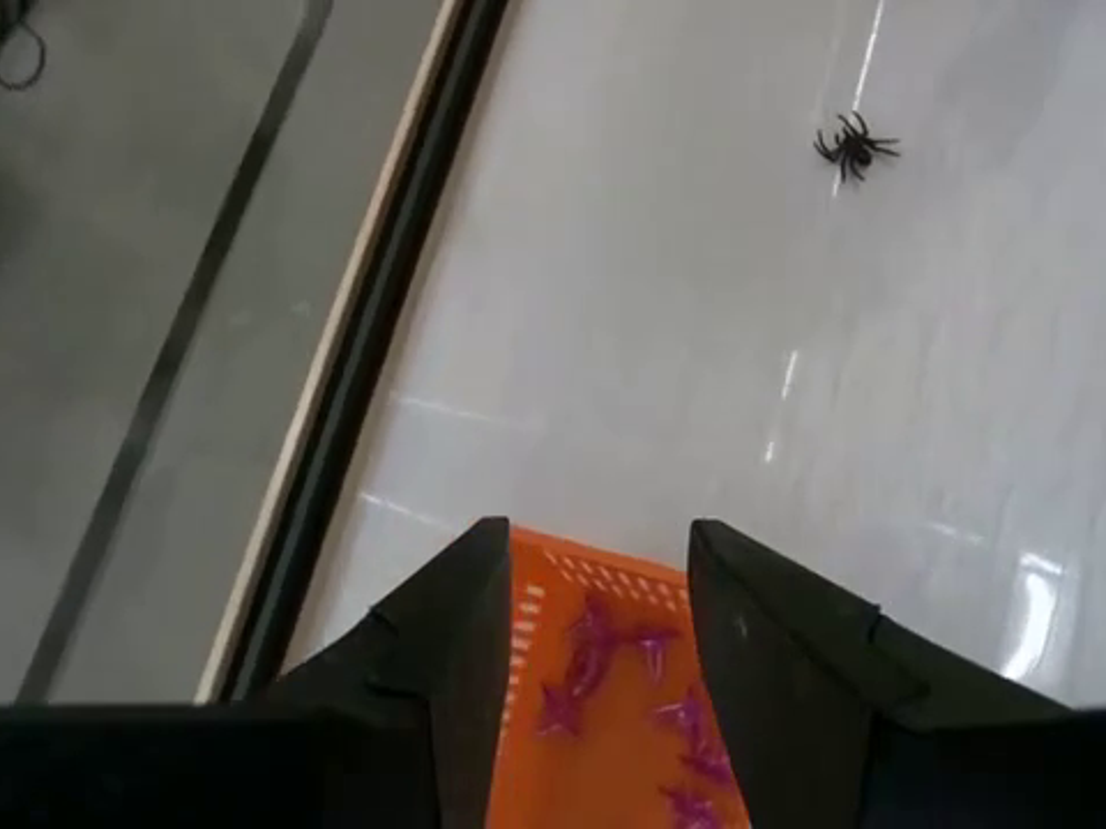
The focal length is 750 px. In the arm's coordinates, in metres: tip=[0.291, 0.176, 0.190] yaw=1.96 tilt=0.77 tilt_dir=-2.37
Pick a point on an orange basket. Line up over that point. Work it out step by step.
Orange basket: pixel (591, 779)
Spot straight below the gripper: (743, 641)
Gap right in the picture ≈ -0.060 m
Gap up in the picture ≈ -0.049 m
Picture right, in the arm's axes = (cos(yaw), sin(yaw)) = (cos(1.96), sin(1.96)) = (-0.379, 0.925)
Picture up, in the arm's axes = (-sin(yaw), cos(yaw)) = (-0.925, -0.379)
Move = gap right × picture right + gap up × picture up = -0.060 × (-0.379, 0.925) + (-0.049) × (-0.925, -0.379) = (0.068, -0.037) m
New position = tip + move = (0.291, 0.176) + (0.068, -0.037) = (0.359, 0.139) m
Length of the move = √(0.068² + (-0.037)²) = 0.077 m
Already lined up (within 0.02 m)? 0.077 ≥ 0.02, so no
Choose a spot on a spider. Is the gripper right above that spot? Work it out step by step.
Spider: pixel (853, 153)
Spot straight below the gripper: (743, 641)
Gap right in the picture ≈ 0.068 m
Gap up in the picture ≈ 0.198 m
Picture right, in the arm's axes = (cos(yaw), sin(yaw)) = (cos(1.96), sin(1.96)) = (-0.379, 0.925)
Picture up, in the arm's axes = (-sin(yaw), cos(yaw)) = (-0.925, -0.379)
Move = gap right × picture right + gap up × picture up = 0.068 × (-0.379, 0.925) + 0.198 × (-0.925, -0.379) = (-0.209, -0.012) m
New position = tip + move = (0.291, 0.176) + (-0.209, -0.012) = (0.082, 0.164) m
Length of the move = √((-0.209)² + (-0.012)²) = 0.209 m
Lined up (within 0.02 m)? 0.209 ≥ 0.02, so no
